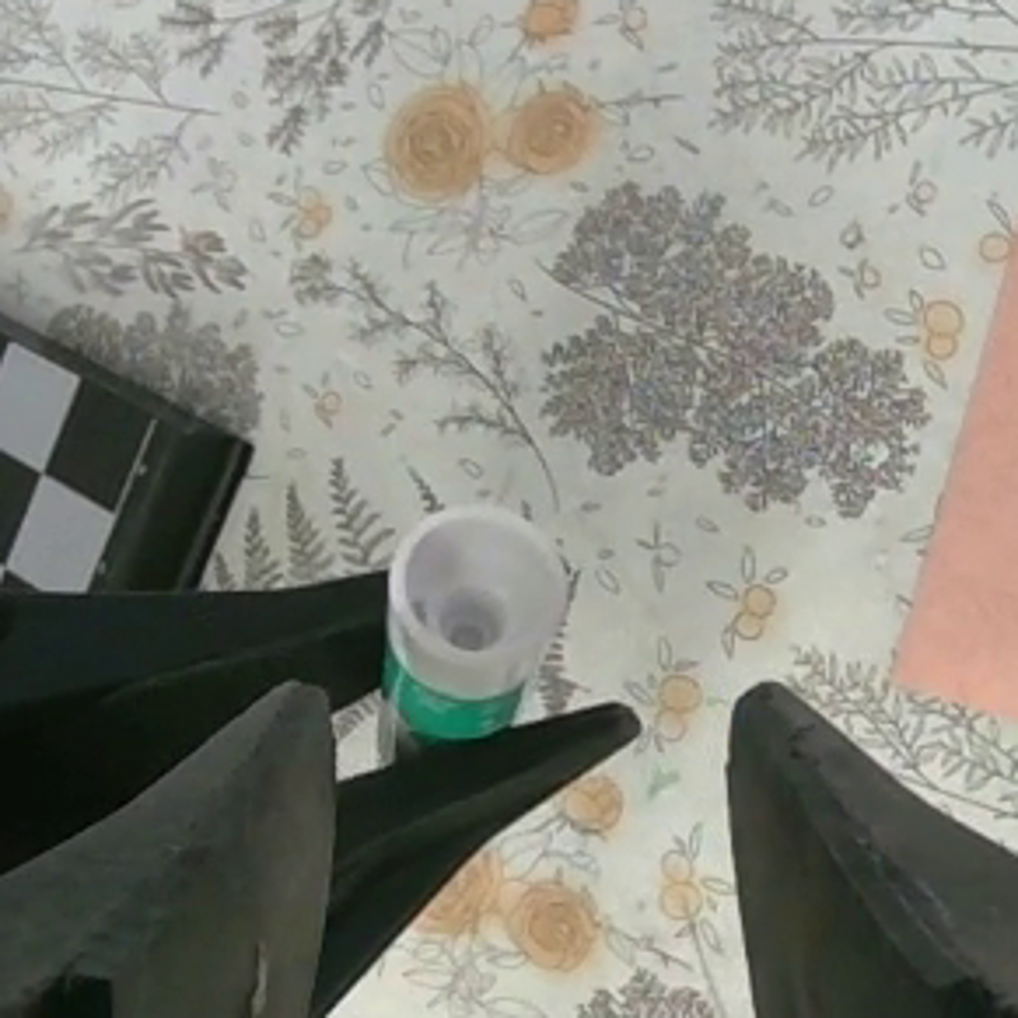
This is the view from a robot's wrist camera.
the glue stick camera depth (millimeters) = 175
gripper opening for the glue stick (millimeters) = 19
